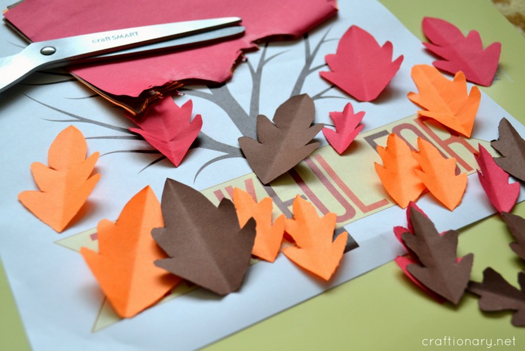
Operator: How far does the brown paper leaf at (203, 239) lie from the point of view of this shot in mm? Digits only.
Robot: 312
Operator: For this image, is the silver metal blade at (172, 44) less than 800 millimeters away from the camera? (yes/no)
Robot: Yes
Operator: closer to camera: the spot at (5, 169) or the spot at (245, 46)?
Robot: spot at (5, 169)
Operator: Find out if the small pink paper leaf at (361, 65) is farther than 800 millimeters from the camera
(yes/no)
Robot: No
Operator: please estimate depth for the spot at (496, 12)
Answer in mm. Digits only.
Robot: 439
